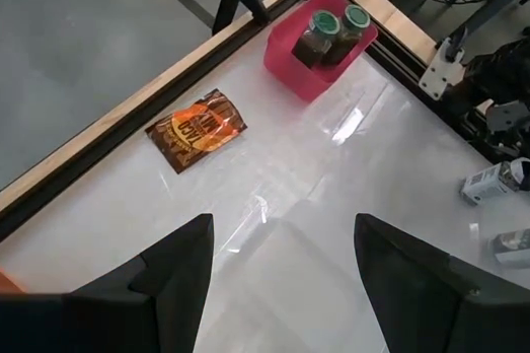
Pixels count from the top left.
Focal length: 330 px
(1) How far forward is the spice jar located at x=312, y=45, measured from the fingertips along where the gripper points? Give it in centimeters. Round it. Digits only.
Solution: 43
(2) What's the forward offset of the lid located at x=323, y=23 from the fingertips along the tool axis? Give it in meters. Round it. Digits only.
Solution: 0.42
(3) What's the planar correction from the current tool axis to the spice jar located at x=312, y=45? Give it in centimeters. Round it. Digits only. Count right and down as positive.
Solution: [+7, -7]
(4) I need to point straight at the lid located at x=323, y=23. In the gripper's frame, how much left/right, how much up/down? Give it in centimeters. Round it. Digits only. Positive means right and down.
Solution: [+8, -10]
